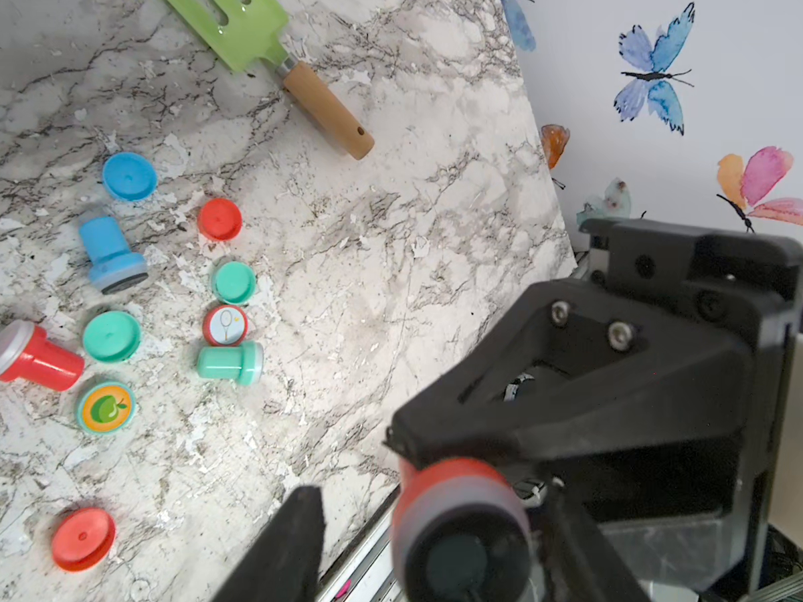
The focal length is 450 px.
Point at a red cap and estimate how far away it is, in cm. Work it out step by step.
Position in the image: (88, 532)
Opposite edges: (61, 523), (104, 555)
Span in pixels = sqrt((104 - 61)^2 + (555 - 523)^2) = 54 px
Physical span: about 2.7 cm
Distance = focal length * physical span / span in pixels = 450 * 2.7 / 54 = 22.5 cm
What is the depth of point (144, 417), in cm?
25.8
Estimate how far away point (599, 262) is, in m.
0.140
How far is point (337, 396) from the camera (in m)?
0.354
